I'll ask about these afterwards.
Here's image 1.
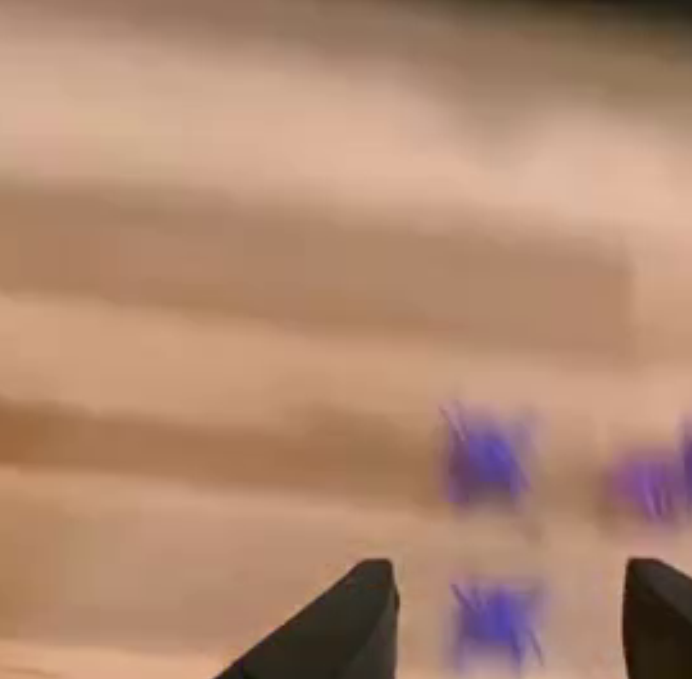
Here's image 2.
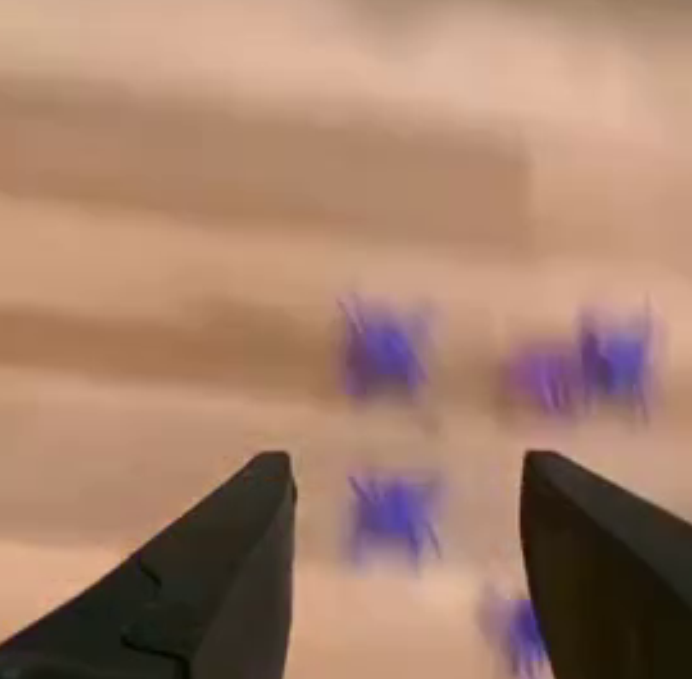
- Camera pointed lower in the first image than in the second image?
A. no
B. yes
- A. no
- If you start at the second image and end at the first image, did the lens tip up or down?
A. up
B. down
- A. up
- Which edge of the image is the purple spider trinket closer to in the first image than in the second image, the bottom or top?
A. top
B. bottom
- B. bottom
